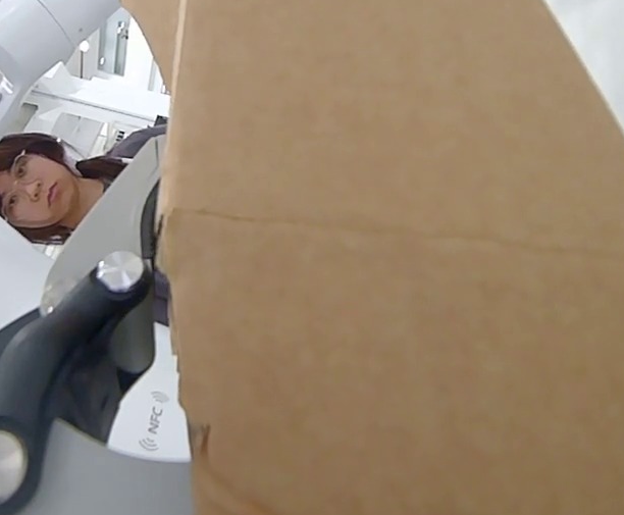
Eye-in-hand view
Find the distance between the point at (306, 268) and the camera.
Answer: Somewhere near 7.0 cm.
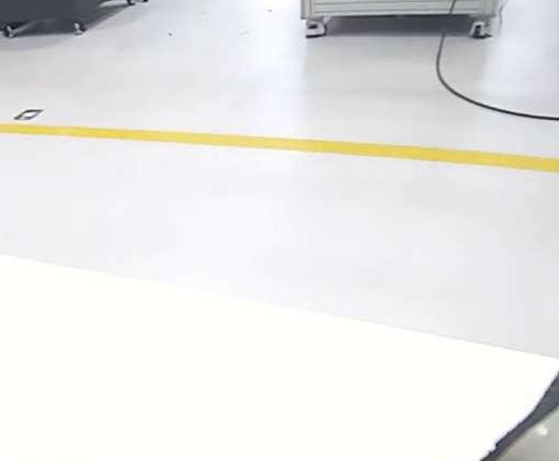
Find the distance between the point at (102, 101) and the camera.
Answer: Somewhere near 247.7 cm.
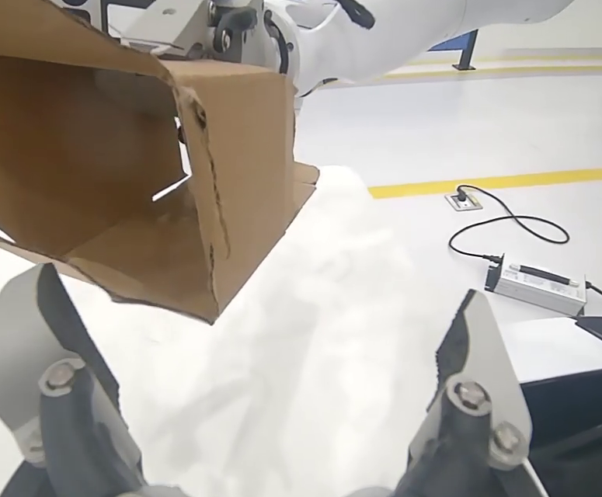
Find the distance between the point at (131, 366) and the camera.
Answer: Somewhere near 33.2 cm.
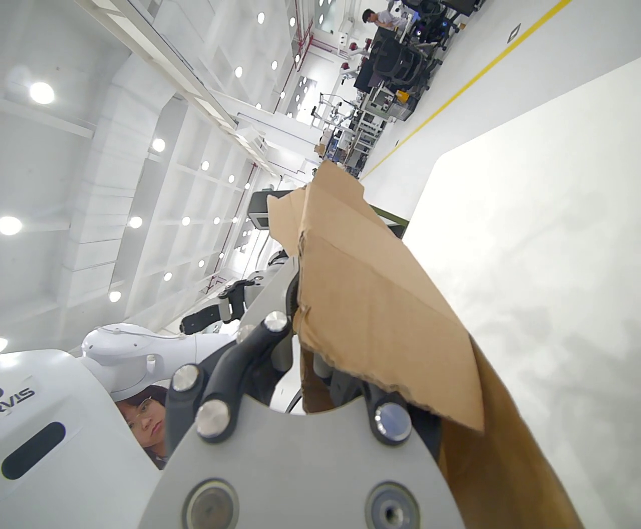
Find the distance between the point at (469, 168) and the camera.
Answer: Somewhere near 45.8 cm.
